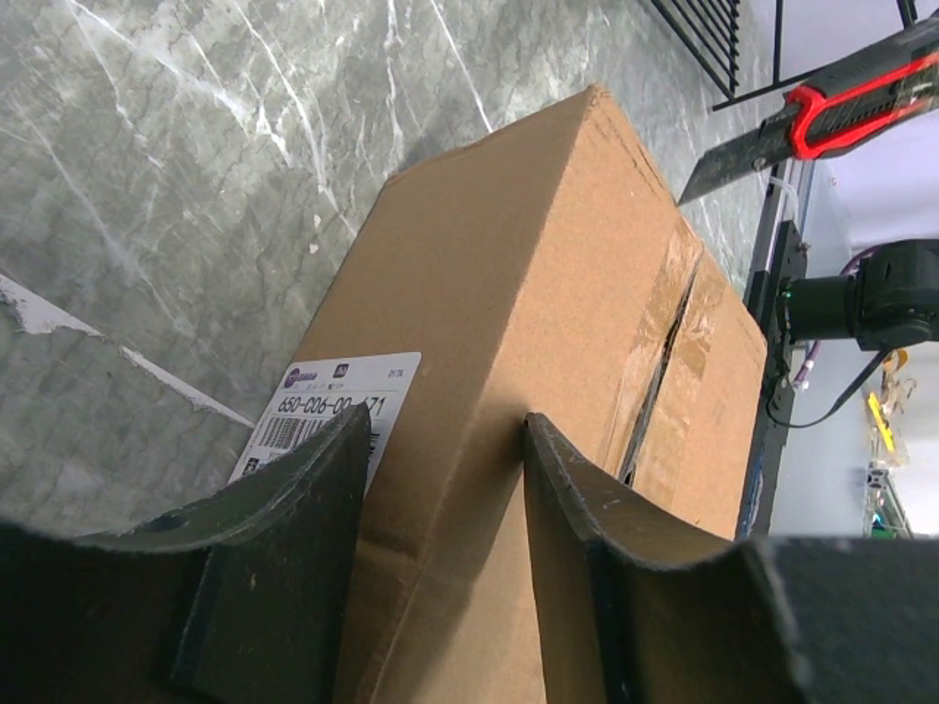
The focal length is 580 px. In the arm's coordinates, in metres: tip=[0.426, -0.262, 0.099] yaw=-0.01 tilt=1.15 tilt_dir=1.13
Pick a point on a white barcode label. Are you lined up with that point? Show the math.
White barcode label: at (314, 392)
Spot straight below the gripper: (444, 423)
Error right in the image ≈ -0.006 m
Error up in the image ≈ 0.009 m
Image right, in the arm's axes = (cos(yaw), sin(yaw)) = (cos(-0.01), sin(-0.01)) = (1.000, -0.010)
Image up, in the arm's axes = (-sin(yaw), cos(yaw)) = (0.010, 1.000)
Move = error right × image right + error up × image up = -0.006 × (1.000, -0.010) + 0.009 × (0.010, 1.000) = (-0.006, 0.009) m
Goal = tip + move = (0.426, -0.262) + (-0.006, 0.009) = (0.420, -0.253) m
Distance to move = √((-0.006)² + 0.009²) = 0.011 m
Lined up (within 0.02 m)? 0.011 < 0.02, so yes
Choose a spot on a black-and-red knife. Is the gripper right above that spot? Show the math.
Black-and-red knife: at (885, 84)
Spot straight below the gripper: (444, 423)
Error right in the image ≈ 0.137 m
Error up in the image ≈ 0.119 m
Image right, in the arm's axes = (cos(yaw), sin(yaw)) = (cos(-0.01), sin(-0.01)) = (1.000, -0.010)
Image up, in the arm's axes = (-sin(yaw), cos(yaw)) = (0.010, 1.000)
Move = error right × image right + error up × image up = 0.137 × (1.000, -0.010) + 0.119 × (0.010, 1.000) = (0.138, 0.118) m
Goal = tip + move = (0.426, -0.262) + (0.138, 0.118) = (0.564, -0.144) m
Distance to move = √(0.138² + 0.118²) = 0.182 m
Lined up (within 0.02 m)? 0.182 ≥ 0.02, so no
